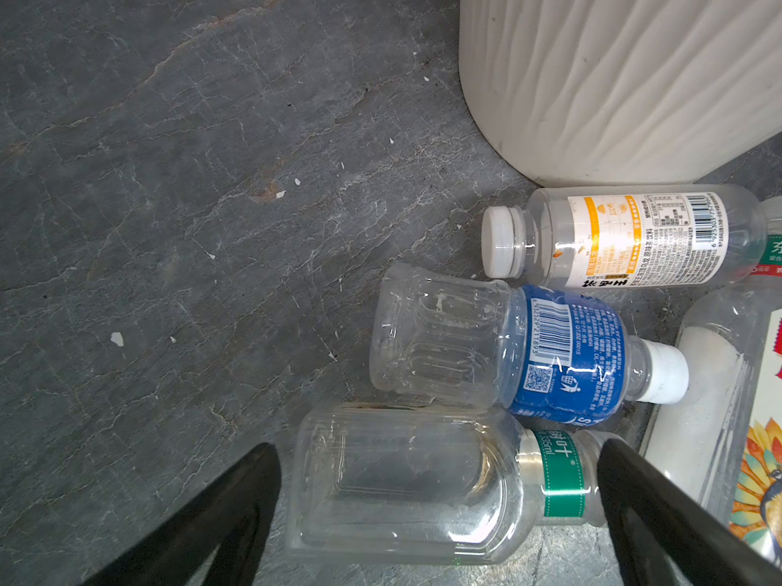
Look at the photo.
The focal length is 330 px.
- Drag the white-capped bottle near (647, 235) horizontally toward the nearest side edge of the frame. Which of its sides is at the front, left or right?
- Right
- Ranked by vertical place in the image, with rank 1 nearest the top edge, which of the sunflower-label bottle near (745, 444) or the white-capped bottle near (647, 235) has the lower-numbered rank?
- The white-capped bottle
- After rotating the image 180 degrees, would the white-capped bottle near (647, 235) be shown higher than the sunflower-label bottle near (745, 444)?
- No
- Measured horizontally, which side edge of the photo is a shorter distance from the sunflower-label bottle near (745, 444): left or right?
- Right
